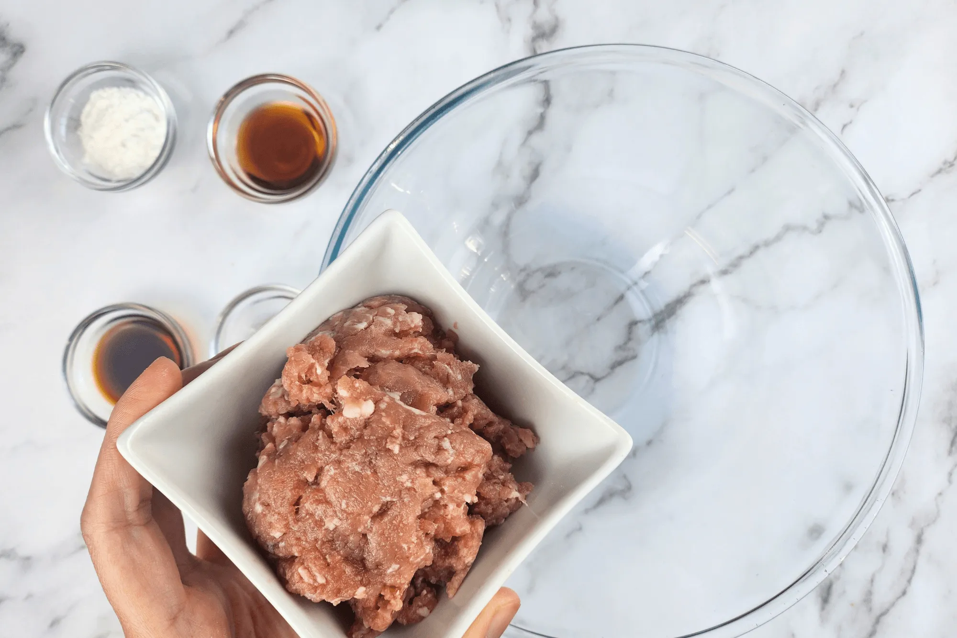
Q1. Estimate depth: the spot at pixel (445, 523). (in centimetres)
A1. roughly 26.6 cm

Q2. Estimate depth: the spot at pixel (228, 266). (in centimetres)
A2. roughly 41.5 cm

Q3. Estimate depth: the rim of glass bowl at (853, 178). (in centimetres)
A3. roughly 34.7 cm

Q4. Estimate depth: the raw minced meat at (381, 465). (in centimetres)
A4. roughly 26.0 cm

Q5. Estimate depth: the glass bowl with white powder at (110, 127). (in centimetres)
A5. roughly 42.9 cm

